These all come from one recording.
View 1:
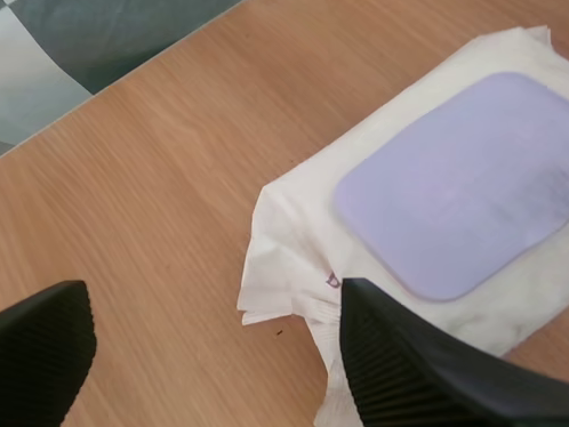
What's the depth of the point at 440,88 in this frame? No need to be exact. 0.21 m
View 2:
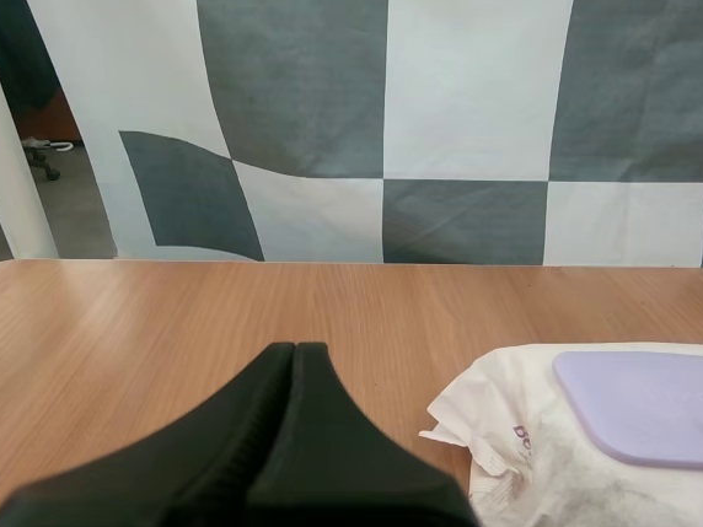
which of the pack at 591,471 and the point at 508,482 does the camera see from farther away The point at 508,482
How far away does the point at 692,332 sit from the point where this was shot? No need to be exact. 0.36 m
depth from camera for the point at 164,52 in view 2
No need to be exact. 0.40 m
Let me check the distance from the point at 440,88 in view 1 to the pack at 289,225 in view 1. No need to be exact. 0.10 m
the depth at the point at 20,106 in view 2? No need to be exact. 2.34 m
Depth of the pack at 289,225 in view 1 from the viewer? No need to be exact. 0.21 m
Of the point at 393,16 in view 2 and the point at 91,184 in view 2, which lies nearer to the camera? The point at 393,16 in view 2
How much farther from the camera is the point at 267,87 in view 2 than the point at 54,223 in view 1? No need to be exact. 0.12 m
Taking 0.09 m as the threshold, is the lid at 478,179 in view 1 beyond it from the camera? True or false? True
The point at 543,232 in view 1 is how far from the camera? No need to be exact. 0.17 m
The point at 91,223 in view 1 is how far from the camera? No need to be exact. 0.28 m
